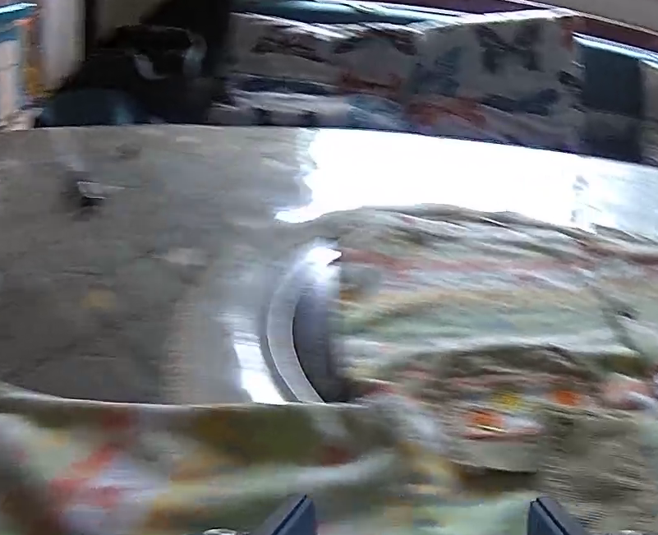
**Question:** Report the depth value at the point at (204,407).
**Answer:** Approx. 22.2 centimeters.

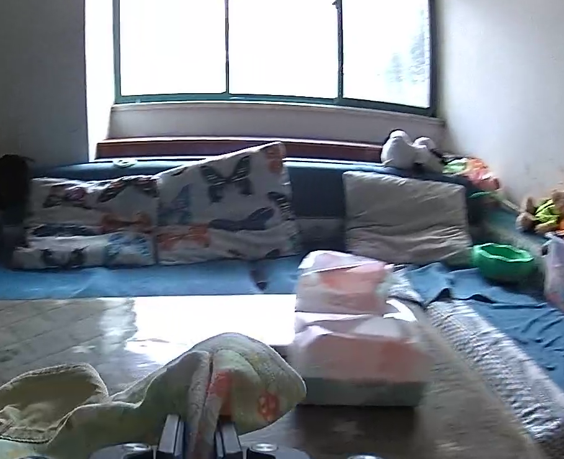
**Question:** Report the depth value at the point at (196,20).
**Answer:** Approx. 262.5 centimeters.

